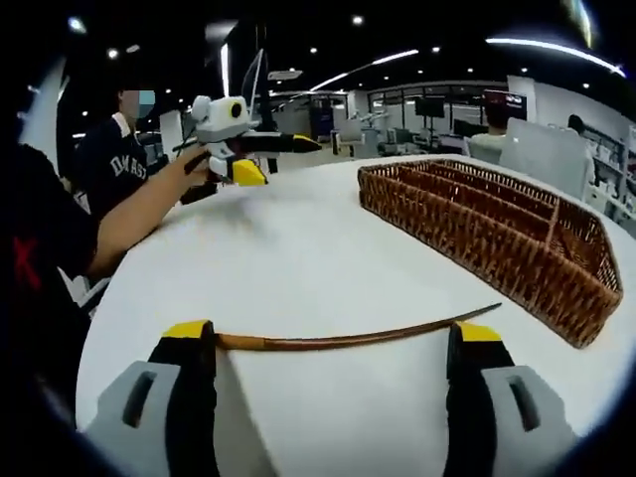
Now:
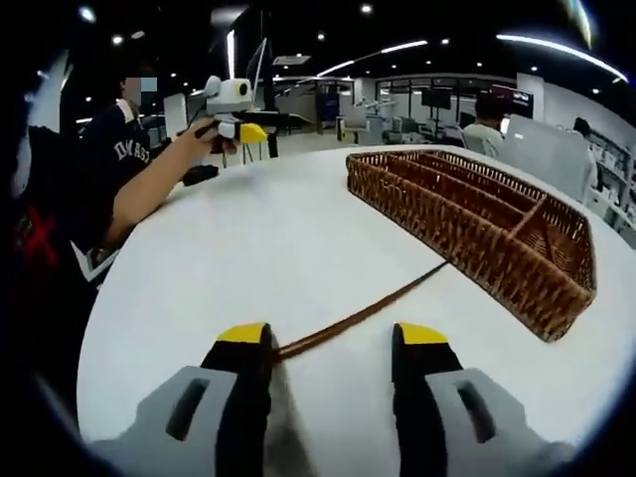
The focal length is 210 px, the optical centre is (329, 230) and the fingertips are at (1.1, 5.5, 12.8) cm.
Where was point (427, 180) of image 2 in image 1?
[445, 191]
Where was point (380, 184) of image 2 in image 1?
[400, 199]
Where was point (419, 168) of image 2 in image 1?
[435, 179]
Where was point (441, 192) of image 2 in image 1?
[465, 204]
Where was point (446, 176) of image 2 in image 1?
[465, 187]
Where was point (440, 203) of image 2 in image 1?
[473, 218]
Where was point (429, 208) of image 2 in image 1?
[460, 224]
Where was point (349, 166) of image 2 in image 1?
[361, 180]
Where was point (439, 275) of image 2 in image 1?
[475, 295]
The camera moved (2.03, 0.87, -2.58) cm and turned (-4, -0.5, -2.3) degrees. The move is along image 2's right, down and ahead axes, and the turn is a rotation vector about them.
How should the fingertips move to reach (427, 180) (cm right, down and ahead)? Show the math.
Match in image 1: (445, 191)
Lens distortion: too large to triangulate
Depth by eye: about 26.9 cm
Right of the camera: about 14.0 cm
Down from the camera: about -7.2 cm
From the fingertips = (right, down, depth) - fingertips = (14.0, -7.2, 26.9) - (1.1, 5.5, 12.8) = (12.9, -12.7, 14.1) cm
Is that point where the fingertips would close? no
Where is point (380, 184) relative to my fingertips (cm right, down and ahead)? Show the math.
Match in image 1: (400, 199)
Lens distortion: too large to triangulate
Depth by eye: about 24.3 cm
Right of the camera: about 6.1 cm
Down from the camera: about -5.6 cm
From the fingertips = (right, down, depth) - fingertips = (6.1, -5.6, 24.3) - (1.1, 5.5, 12.8) = (5.0, -11.1, 11.5) cm
Is that point where the fingertips would close? no
